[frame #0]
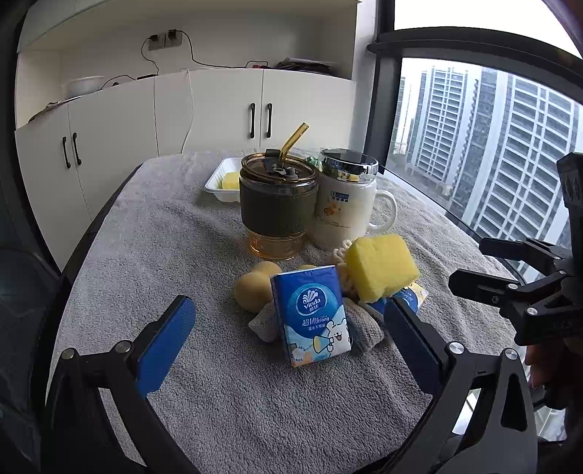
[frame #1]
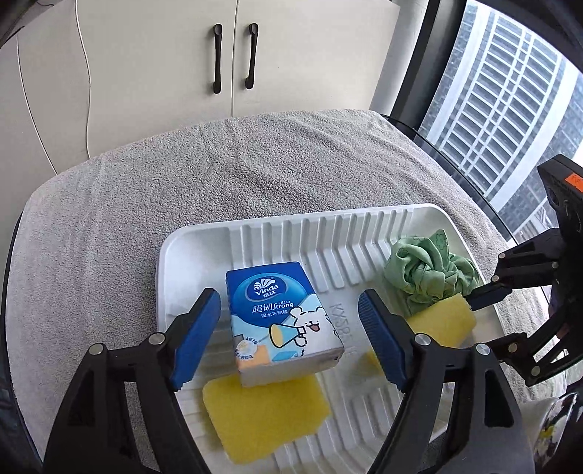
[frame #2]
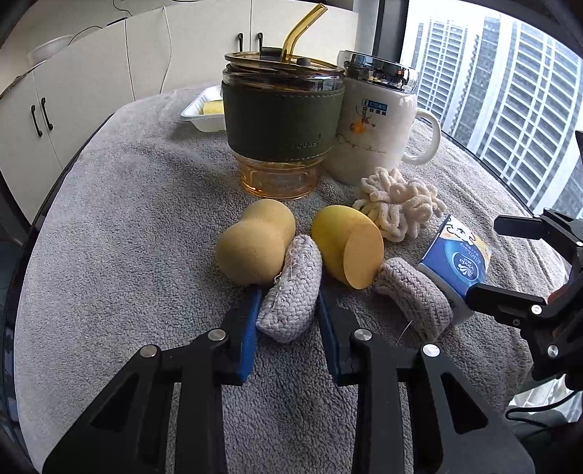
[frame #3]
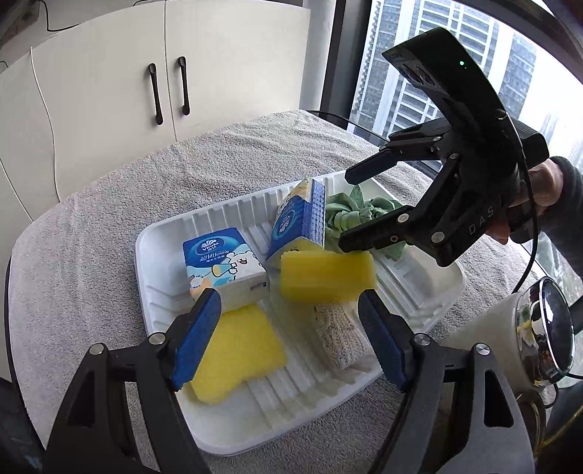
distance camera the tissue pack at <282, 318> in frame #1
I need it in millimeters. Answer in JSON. {"answer_mm": 112}
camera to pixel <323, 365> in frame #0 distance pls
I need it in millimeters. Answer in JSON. {"answer_mm": 172}
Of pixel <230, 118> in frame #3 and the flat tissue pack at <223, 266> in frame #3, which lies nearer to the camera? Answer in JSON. {"answer": "flat tissue pack at <223, 266> in frame #3"}
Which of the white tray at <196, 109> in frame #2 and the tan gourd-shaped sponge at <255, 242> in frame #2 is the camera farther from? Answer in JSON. {"answer": "white tray"}
